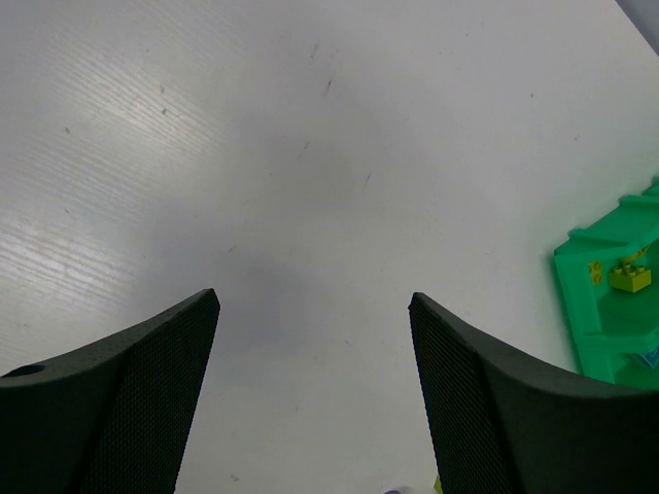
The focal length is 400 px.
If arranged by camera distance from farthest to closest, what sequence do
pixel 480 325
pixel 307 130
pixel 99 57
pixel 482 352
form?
1. pixel 480 325
2. pixel 307 130
3. pixel 99 57
4. pixel 482 352

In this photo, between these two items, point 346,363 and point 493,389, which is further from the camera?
point 346,363

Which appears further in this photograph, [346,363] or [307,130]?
[346,363]

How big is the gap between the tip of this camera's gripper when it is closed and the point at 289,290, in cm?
20.9

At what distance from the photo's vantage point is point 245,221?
33.1 centimetres

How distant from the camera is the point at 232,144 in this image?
12.48 inches

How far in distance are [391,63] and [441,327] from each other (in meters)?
0.304

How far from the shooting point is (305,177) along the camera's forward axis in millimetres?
343

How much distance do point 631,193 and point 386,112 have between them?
0.354 m

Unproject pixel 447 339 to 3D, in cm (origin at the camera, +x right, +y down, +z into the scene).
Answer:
(3.2, 2.4, 10.7)

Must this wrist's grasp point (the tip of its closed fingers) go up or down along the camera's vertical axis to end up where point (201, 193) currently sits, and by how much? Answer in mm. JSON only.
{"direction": "up", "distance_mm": 61}

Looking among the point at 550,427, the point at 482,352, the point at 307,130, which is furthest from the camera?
the point at 307,130

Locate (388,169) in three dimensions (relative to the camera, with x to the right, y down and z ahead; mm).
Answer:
(56, -74, 369)

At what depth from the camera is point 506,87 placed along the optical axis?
40.0 cm

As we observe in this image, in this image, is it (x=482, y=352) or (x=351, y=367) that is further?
(x=351, y=367)

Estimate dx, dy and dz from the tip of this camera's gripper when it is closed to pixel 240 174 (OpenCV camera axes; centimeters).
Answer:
(-6.4, -7.8, 17.4)

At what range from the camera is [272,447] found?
37.6cm

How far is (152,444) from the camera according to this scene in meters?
0.096

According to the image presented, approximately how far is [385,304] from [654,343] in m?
0.303

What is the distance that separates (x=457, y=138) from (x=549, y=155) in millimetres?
124

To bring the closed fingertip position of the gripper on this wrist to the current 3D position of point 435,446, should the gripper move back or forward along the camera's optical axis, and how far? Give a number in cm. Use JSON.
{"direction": "back", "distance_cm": 3.2}

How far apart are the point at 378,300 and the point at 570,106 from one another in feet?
0.986

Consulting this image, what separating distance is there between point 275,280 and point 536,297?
312mm

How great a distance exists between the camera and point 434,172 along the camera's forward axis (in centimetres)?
38.7

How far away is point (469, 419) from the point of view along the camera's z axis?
0.092 meters

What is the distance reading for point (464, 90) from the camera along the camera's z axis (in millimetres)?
384

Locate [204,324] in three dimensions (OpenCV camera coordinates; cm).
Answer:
(-4.2, 2.5, 13.7)
